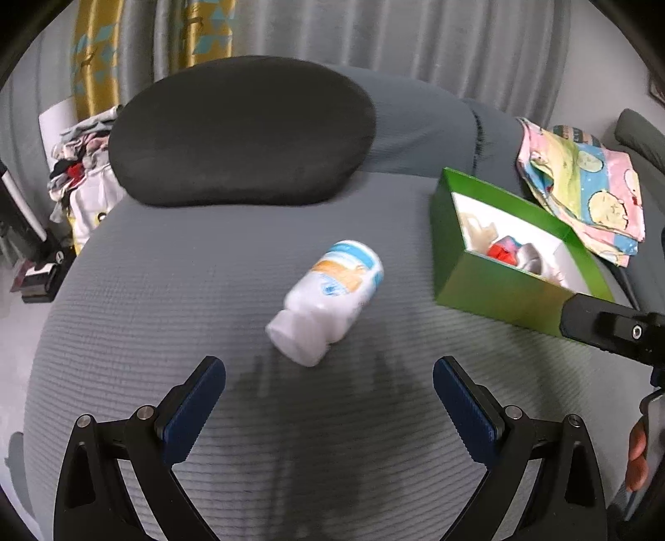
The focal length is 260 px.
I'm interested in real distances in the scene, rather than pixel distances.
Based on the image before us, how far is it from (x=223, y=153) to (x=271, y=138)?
6.2 cm

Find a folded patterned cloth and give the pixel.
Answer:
(582, 187)

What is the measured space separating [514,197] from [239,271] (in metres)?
0.390

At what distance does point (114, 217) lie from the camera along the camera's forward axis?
10.72 inches

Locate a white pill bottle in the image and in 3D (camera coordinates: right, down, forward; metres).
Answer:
(328, 297), at (-0.002, 0.009, 0.172)

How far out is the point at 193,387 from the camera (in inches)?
3.08

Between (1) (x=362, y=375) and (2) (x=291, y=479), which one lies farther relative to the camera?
(1) (x=362, y=375)

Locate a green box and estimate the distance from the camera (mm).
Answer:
(498, 287), 201 mm

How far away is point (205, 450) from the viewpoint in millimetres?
128

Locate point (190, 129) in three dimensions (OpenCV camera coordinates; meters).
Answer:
(-0.182, -0.201, 0.253)

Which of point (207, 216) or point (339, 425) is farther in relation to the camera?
point (207, 216)

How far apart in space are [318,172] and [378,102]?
274mm

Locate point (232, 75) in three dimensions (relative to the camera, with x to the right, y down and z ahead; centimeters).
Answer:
(-15.2, -32.0, 27.6)

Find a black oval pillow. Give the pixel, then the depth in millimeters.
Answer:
(241,133), 269 millimeters

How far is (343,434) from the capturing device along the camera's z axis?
0.151m

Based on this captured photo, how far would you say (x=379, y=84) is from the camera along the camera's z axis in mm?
408

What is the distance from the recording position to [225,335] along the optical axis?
19.0 centimetres

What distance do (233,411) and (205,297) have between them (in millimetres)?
106

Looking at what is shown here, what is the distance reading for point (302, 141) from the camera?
0.281 m

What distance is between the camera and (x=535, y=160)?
0.453m

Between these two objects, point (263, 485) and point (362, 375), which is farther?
point (362, 375)
